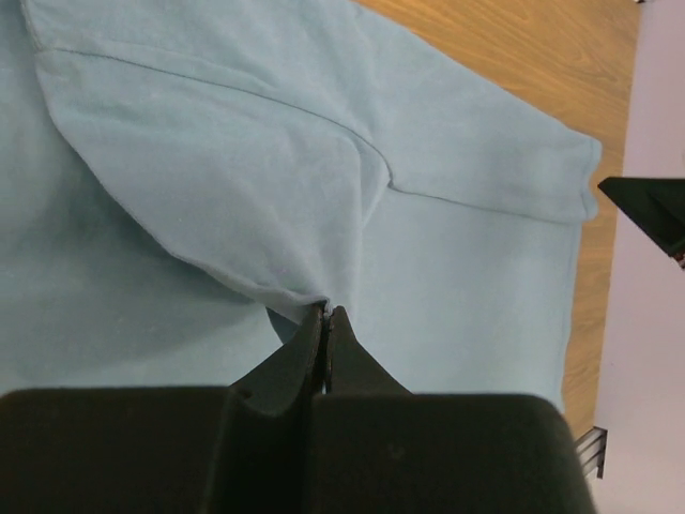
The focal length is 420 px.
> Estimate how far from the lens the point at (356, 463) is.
~0.030 metres
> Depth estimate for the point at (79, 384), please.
~0.206 metres
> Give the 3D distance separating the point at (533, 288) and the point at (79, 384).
~0.478 metres
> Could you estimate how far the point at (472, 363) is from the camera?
~0.443 metres
